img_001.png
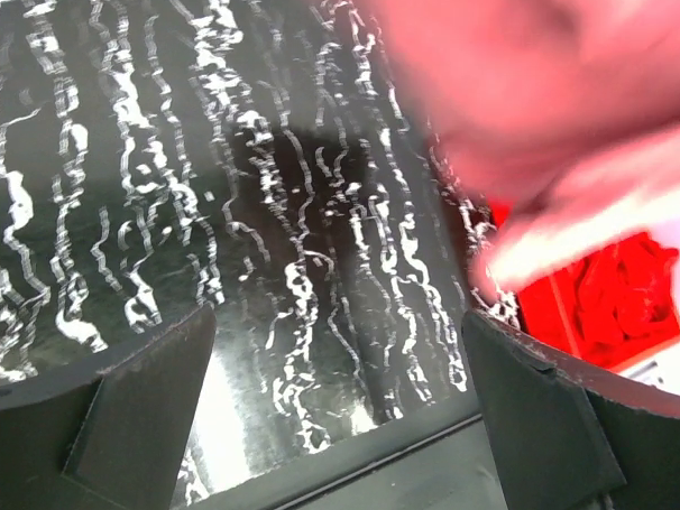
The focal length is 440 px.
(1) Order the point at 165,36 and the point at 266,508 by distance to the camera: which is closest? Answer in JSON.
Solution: {"value": "point at 266,508"}
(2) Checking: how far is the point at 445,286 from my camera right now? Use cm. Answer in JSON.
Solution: {"value_cm": 59.2}
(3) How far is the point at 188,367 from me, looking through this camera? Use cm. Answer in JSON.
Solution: {"value_cm": 12.6}
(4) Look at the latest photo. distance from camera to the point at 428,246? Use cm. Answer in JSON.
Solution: {"value_cm": 59.5}
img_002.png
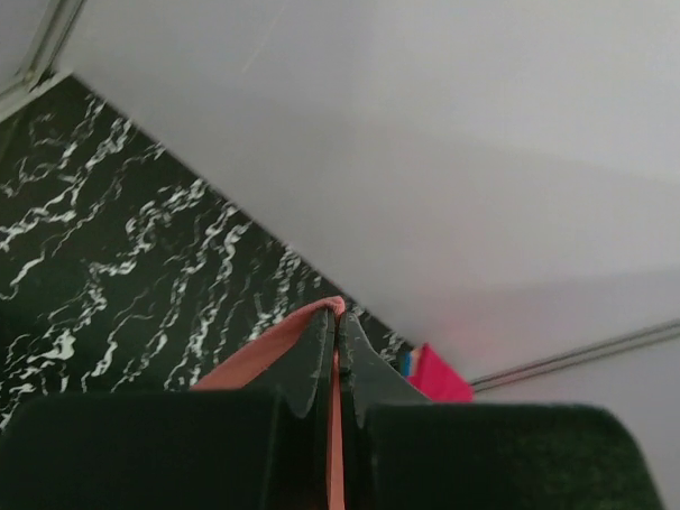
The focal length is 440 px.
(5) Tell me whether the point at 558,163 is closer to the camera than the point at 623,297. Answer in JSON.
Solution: {"value": true}
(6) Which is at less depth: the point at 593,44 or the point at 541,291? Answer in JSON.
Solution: {"value": "point at 593,44"}
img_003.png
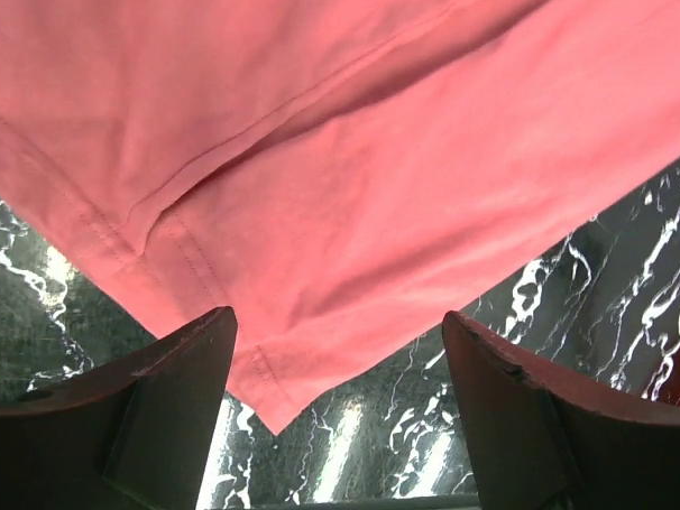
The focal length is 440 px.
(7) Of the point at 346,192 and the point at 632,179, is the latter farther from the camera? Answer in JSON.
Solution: {"value": true}
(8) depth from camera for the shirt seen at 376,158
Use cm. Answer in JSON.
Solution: {"value_cm": 20.2}
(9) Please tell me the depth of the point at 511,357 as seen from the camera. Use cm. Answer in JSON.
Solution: {"value_cm": 9.8}
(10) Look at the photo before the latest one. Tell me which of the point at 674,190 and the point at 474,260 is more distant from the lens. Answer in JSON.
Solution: {"value": "point at 474,260"}
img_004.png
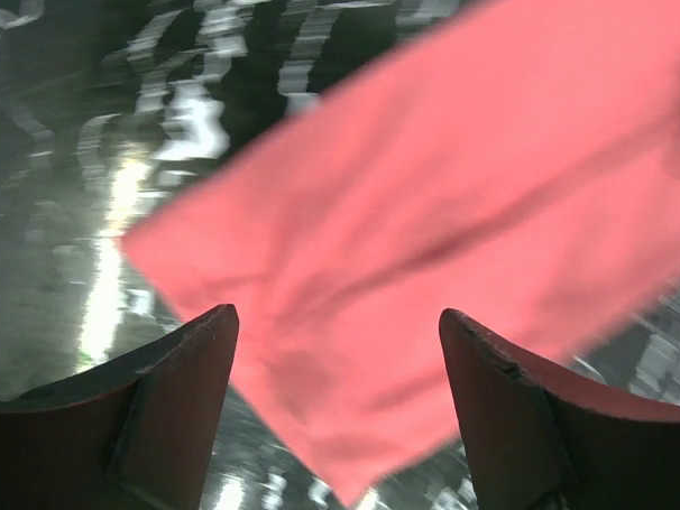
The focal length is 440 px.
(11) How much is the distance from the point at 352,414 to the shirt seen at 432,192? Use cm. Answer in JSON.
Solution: {"value_cm": 15.8}
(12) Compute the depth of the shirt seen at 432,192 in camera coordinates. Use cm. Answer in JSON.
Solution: {"value_cm": 27.0}
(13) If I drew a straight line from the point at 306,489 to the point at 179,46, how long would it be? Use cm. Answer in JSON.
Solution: {"value_cm": 29.1}
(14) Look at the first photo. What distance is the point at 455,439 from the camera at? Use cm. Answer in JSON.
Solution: {"value_cm": 53.4}
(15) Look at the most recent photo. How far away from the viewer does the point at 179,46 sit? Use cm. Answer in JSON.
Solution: {"value_cm": 22.4}
